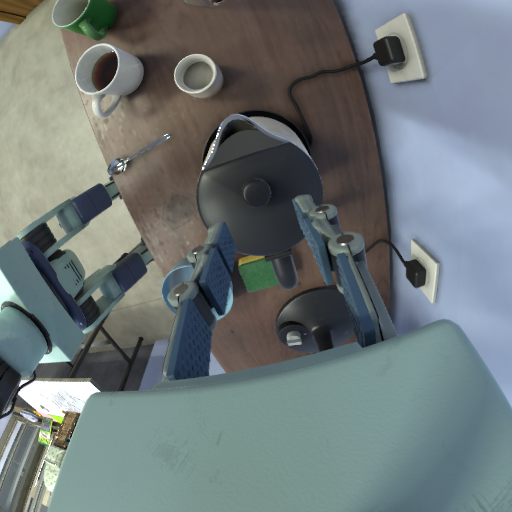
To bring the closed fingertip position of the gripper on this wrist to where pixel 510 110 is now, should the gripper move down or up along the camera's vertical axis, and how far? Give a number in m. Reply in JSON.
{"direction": "up", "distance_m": 0.107}

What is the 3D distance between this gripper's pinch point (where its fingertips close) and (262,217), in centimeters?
6.8

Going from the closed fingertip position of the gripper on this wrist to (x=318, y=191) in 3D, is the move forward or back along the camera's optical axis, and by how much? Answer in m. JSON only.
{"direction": "forward", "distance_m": 0.057}

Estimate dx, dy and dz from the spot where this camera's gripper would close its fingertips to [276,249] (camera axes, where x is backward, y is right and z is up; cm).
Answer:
(-8.5, 1.5, -0.6)

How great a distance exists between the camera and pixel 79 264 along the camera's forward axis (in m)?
0.63

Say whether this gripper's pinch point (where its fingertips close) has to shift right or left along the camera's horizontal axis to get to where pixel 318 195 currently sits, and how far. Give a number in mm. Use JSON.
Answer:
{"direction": "right", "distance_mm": 51}

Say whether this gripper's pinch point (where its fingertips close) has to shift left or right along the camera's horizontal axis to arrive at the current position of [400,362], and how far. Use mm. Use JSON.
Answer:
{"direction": "right", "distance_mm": 19}

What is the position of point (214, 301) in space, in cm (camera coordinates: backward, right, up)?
(-13.0, -2.1, -2.3)

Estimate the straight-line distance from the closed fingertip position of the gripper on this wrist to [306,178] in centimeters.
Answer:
8.4

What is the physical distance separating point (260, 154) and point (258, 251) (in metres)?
0.09

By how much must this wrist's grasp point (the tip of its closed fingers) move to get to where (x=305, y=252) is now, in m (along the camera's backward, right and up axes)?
(-0.338, 0.092, -0.006)

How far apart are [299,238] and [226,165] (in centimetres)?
9.8

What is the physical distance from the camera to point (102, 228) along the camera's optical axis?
1382mm

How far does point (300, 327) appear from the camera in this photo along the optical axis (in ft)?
1.83

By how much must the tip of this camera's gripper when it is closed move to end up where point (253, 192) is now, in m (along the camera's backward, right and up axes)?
(-0.034, -0.007, 0.038)

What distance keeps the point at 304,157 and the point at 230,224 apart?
0.296 feet

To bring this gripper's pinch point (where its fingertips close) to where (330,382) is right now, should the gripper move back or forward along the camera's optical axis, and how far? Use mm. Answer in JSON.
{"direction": "back", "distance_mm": 130}

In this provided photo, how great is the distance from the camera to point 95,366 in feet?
5.89

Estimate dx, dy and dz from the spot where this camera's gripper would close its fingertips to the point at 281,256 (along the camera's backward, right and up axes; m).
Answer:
(-0.091, 0.020, -0.013)

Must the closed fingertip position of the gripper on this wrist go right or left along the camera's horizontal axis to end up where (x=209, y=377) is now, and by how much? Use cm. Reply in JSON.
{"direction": "left", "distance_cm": 1.7}
